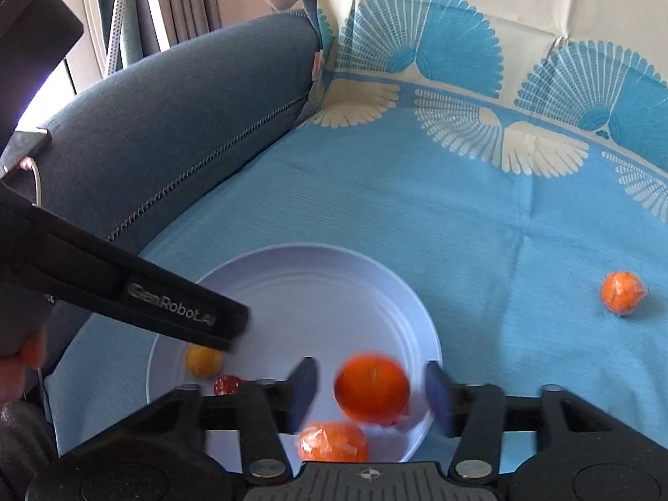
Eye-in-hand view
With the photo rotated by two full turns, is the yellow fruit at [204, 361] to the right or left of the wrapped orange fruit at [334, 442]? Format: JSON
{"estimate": "left"}

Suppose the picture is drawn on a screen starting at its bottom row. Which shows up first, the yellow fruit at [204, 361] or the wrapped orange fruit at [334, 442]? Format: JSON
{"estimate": "the wrapped orange fruit"}

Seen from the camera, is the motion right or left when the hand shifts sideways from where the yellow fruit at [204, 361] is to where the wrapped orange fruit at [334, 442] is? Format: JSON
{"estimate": "right"}

